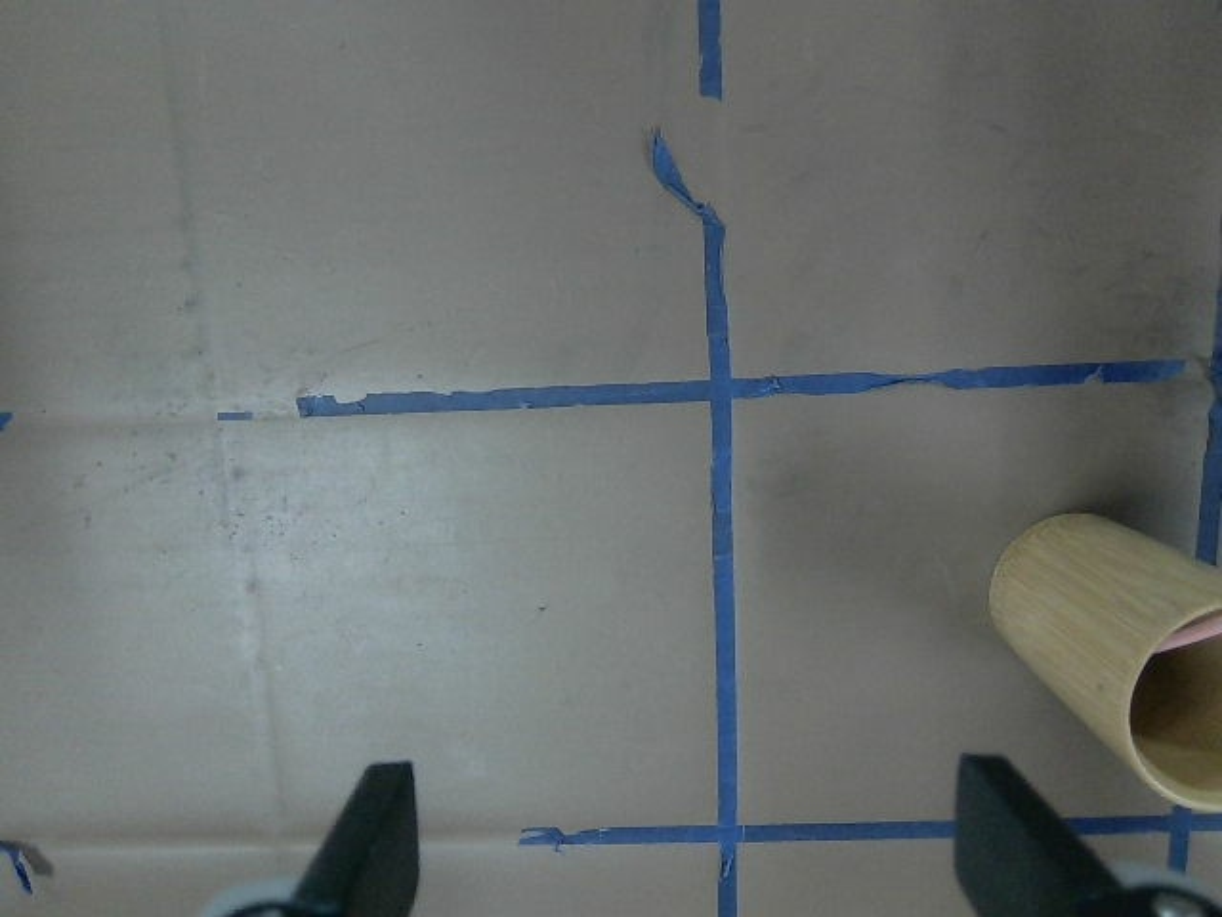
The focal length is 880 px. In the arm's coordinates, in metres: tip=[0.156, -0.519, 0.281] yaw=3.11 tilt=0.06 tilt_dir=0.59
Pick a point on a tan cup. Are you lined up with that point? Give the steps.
Tan cup: pixel (1089, 597)
Where the gripper would land: (669, 503)
Offset right in the image ~ 0.169 m
Offset up in the image ~ -0.026 m
Image right, in the arm's axes = (cos(yaw), sin(yaw)) = (cos(3.11), sin(3.11)) = (-1.000, 0.032)
Image up, in the arm's axes = (-sin(yaw), cos(yaw)) = (-0.032, -1.000)
Move = offset right * image right + offset up * image up = 0.169 * (-1.000, 0.032) + (-0.026) * (-0.032, -1.000) = (-0.168, 0.031) m
Goal = tip + move = (0.156, -0.519) + (-0.168, 0.031) = (-0.012, -0.488) m
Distance to move = sqrt((-0.168)**2 + 0.031**2) = 0.171 m
Lined up (within 0.02 m)? 0.171 >= 0.02, so no
